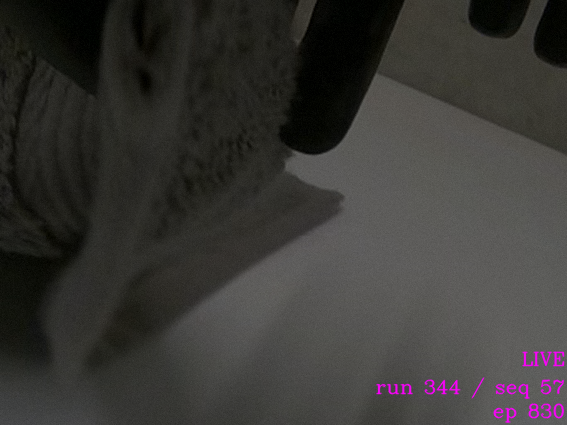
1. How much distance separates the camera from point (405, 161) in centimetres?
~53.2 centimetres.
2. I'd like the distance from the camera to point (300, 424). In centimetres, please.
~29.1 centimetres.
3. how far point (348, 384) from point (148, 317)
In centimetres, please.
~10.1 centimetres.
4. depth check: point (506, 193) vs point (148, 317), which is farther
Point (506, 193).
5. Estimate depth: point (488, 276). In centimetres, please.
~41.8 centimetres.
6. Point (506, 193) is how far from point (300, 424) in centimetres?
~32.0 centimetres.
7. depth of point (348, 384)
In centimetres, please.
~31.5 centimetres.
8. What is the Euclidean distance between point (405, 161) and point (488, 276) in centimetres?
~14.5 centimetres.
